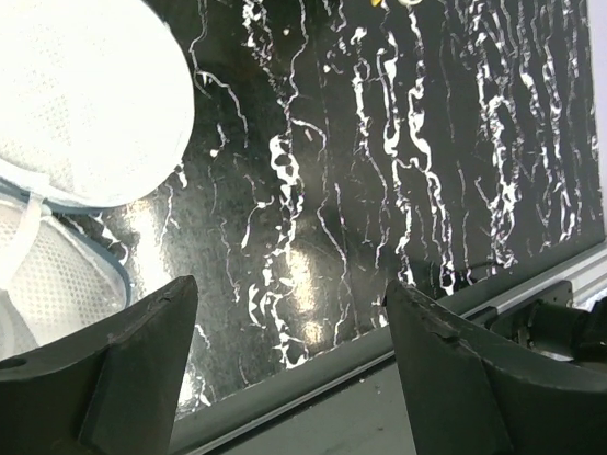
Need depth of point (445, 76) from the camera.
About 474 mm.
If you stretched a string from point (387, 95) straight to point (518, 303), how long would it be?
About 325 mm.
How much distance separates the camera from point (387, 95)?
About 429 mm.
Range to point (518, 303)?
About 552 mm.
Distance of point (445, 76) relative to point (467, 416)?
About 461 mm.
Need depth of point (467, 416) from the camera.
About 80 mm.
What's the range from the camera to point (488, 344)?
About 88 mm.
